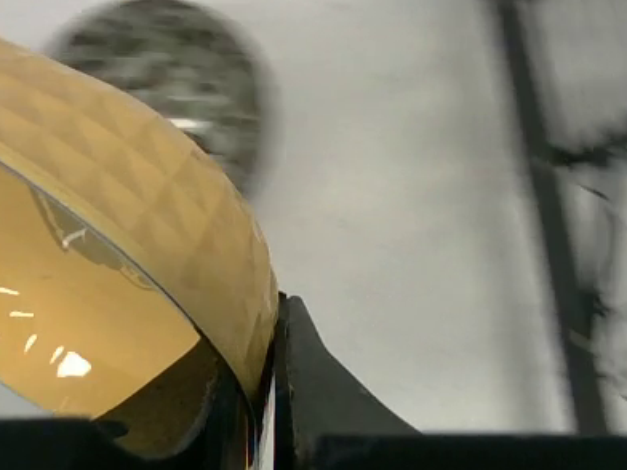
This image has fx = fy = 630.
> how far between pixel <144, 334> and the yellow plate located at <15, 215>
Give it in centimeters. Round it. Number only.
5
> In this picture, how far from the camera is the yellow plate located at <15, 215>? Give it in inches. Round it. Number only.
7
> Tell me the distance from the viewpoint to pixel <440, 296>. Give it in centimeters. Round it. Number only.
39
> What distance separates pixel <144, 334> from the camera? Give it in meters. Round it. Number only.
0.17
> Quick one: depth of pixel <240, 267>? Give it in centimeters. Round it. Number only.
11
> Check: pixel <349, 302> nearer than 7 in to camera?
No.
